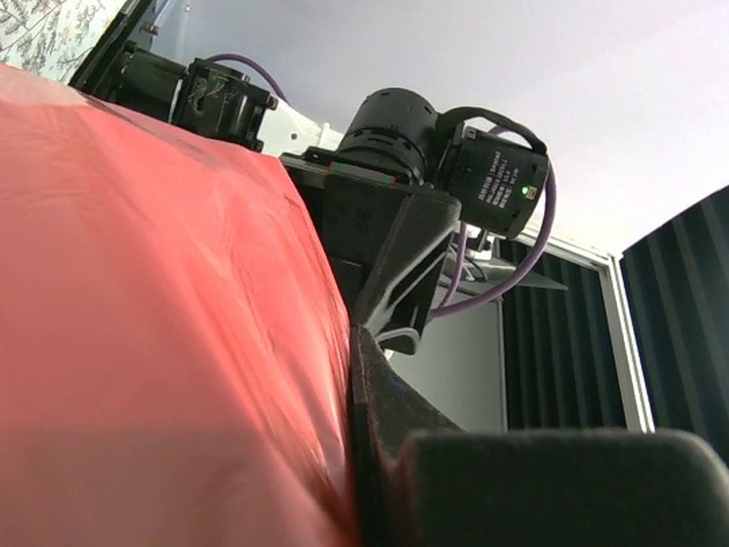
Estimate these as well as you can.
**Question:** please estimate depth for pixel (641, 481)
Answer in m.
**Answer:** Approx. 0.032 m

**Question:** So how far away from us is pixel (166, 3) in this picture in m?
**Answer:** Approx. 0.624 m

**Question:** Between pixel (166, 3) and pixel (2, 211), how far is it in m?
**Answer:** Approx. 0.647 m

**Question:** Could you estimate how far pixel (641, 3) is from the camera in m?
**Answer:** Approx. 0.699 m

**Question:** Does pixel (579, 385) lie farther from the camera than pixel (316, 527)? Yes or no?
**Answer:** Yes

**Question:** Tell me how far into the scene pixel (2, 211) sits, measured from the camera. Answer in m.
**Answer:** Approx. 0.087 m

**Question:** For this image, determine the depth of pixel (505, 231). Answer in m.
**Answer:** Approx. 0.321 m

